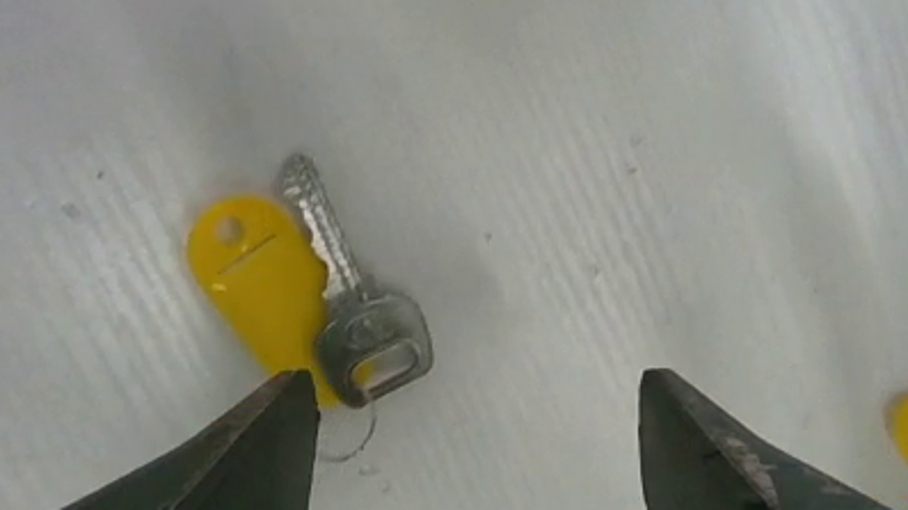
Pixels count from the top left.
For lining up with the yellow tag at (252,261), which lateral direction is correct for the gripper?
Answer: left
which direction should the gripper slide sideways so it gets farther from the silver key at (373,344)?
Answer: right
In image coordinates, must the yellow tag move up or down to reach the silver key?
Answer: down
